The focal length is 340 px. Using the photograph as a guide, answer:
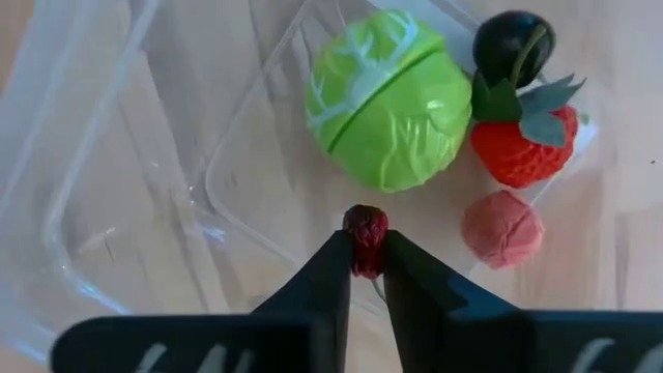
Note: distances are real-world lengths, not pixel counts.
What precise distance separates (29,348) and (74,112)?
0.428ft

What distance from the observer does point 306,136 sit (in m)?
0.143

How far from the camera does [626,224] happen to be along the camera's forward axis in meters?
0.143

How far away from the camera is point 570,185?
14.1 cm

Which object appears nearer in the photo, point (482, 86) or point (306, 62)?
point (482, 86)

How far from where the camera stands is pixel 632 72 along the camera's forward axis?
128 millimetres

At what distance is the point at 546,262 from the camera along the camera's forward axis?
0.490 ft

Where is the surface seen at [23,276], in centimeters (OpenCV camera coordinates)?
(-15.4, 4.4, 16.5)

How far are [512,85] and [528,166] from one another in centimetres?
2.6

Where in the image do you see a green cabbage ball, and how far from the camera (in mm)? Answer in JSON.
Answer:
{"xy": [388, 98], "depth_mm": 91}

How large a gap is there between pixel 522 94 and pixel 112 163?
0.548 ft

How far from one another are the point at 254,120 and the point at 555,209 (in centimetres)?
13.6

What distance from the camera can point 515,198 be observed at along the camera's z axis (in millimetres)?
130

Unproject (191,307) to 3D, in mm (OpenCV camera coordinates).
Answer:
(-71, 59, 164)

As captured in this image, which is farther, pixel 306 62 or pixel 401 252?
pixel 306 62

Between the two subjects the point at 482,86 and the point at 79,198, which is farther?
the point at 79,198

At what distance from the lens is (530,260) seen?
150mm

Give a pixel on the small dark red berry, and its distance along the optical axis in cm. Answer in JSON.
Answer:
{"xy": [365, 225], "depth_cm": 10.0}

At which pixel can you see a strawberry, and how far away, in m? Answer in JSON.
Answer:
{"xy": [518, 140], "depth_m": 0.105}

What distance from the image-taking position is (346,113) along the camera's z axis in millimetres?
96

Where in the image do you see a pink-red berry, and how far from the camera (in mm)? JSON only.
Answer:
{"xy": [502, 228], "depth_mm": 126}
